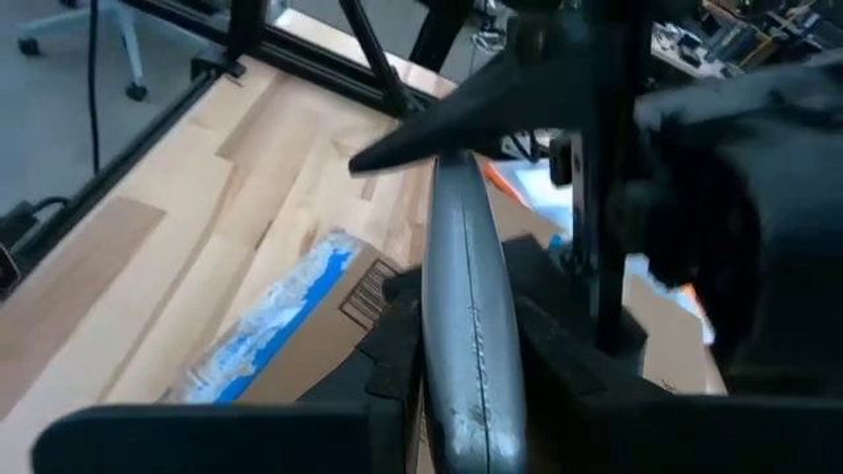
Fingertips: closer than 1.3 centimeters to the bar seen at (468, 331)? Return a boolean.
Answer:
False
